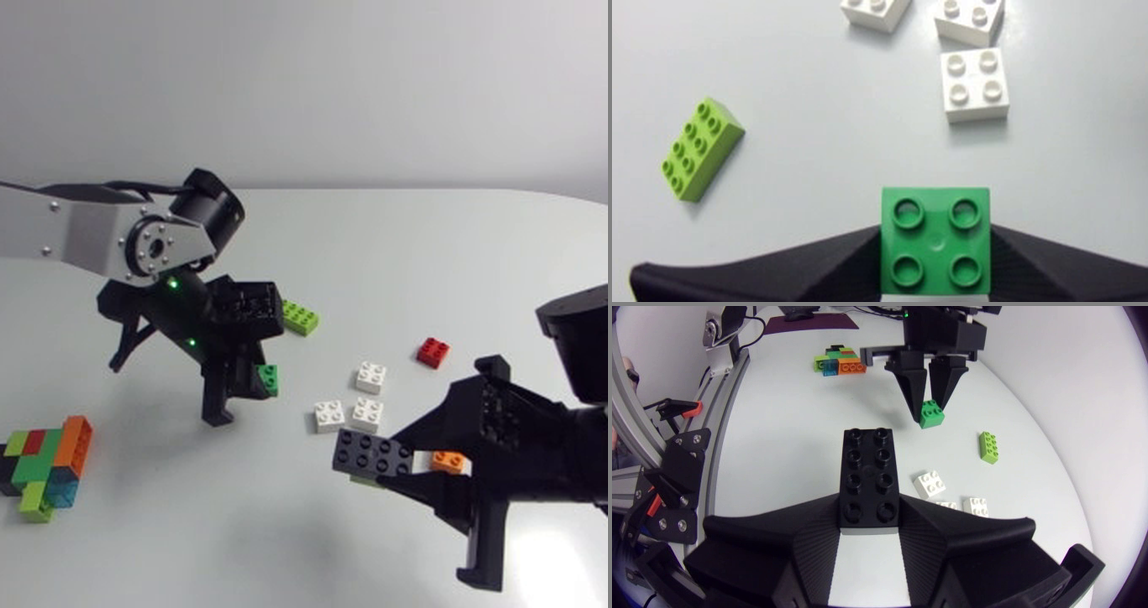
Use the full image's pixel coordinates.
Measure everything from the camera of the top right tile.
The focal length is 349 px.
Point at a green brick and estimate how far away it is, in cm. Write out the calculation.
Pixel: (937, 239)
Edge pixels: (935, 187), (935, 295)
Size in pixels = 295 - 187 = 108 px
Physical size ~ 3.0 cm
Depth = focal length * physical size / size in pixels = 349 * 3.0 / 108 = 9.7 cm
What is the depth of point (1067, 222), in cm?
16.2
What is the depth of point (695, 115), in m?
0.187
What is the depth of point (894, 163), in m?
0.181
